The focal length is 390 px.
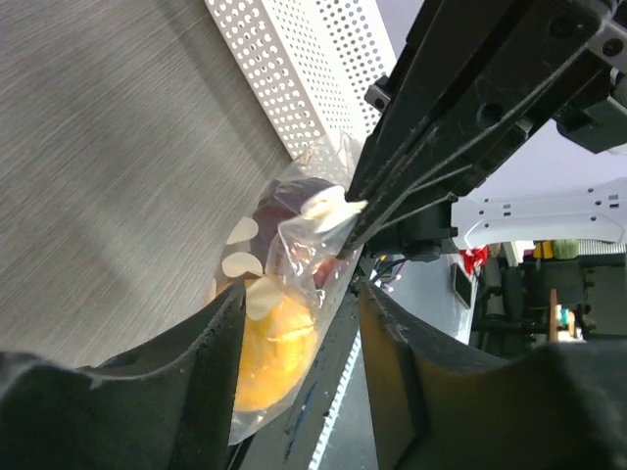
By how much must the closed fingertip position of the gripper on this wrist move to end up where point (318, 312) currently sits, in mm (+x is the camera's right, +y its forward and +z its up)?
(5, 17, -15)

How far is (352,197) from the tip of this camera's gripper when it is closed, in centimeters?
4.1

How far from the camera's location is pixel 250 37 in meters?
0.374

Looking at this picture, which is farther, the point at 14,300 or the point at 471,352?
the point at 14,300

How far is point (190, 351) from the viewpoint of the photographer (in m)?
0.078

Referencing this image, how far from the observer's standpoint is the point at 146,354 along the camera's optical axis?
7.5 centimetres

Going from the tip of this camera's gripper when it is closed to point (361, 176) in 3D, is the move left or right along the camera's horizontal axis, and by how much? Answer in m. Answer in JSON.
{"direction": "right", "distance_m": 0.023}

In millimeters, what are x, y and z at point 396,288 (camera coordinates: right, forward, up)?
(146, 687, -92)

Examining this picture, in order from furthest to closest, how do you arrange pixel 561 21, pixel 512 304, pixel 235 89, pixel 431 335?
pixel 512 304
pixel 235 89
pixel 561 21
pixel 431 335

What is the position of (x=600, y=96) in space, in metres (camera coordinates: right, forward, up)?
(0.116, 0.155, 0.057)

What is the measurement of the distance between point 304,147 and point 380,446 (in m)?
0.374

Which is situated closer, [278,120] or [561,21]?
[561,21]

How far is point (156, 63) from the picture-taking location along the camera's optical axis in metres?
0.342

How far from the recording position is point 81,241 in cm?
28.1

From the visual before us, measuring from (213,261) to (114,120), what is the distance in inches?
5.88

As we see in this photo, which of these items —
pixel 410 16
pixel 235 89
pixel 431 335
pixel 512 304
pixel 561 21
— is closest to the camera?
pixel 431 335

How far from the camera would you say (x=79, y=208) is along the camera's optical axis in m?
0.281

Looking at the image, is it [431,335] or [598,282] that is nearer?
[431,335]

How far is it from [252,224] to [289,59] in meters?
0.246

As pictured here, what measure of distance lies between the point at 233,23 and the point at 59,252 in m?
0.265

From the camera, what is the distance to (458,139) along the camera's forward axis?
0.461 ft

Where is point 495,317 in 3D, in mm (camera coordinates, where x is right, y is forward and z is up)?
(1953, 4132, -872)

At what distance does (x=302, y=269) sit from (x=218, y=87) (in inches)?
11.98

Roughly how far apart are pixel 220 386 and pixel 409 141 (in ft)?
0.358

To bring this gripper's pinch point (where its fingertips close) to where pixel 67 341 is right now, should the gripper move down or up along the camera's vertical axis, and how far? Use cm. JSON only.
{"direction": "down", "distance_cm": 5.5}

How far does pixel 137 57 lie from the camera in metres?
0.327

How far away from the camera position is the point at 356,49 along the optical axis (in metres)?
0.556
